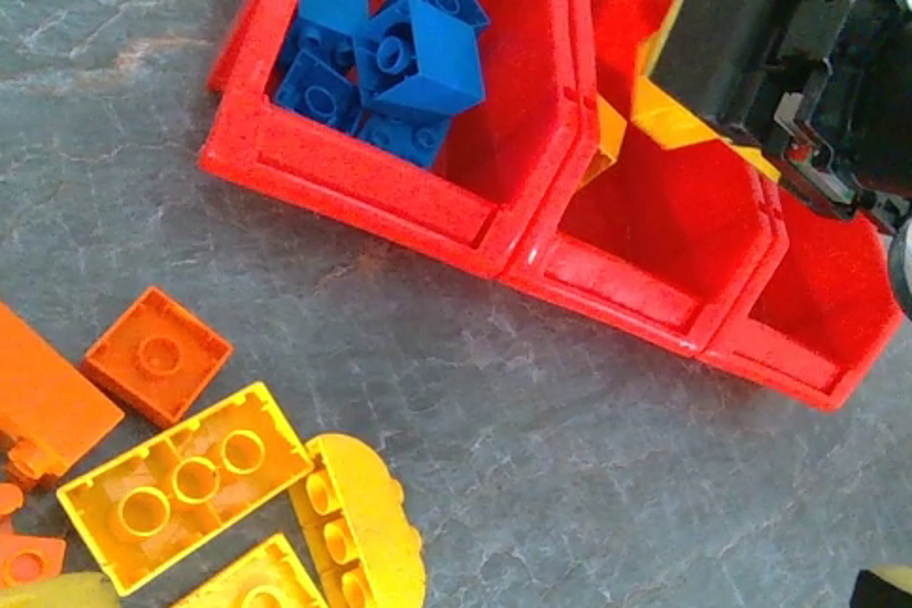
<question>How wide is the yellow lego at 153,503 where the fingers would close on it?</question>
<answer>I'd put it at 32 mm.</answer>
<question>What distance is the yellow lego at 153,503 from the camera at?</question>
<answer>That's 199 mm.</answer>
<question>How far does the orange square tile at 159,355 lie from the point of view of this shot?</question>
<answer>About 226 mm from the camera.</answer>
